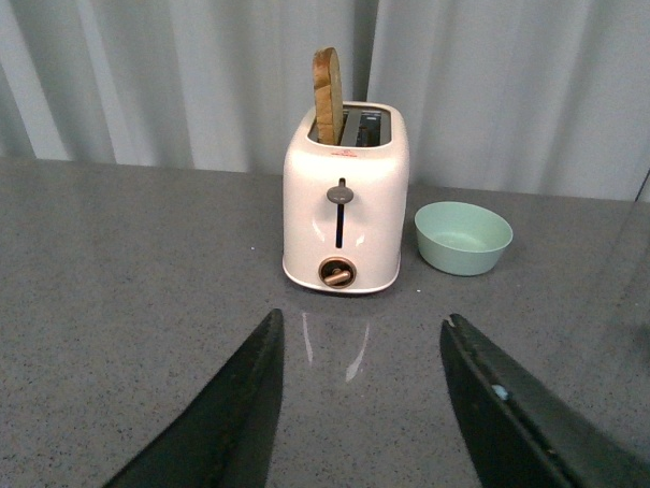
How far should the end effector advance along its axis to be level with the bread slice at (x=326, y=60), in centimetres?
About 39.6 centimetres along the axis.

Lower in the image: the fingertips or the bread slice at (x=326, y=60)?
The fingertips are lower in the image.

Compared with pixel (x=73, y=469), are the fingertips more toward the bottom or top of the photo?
The fingertips are nearer the top of the photo than pixel (x=73, y=469).

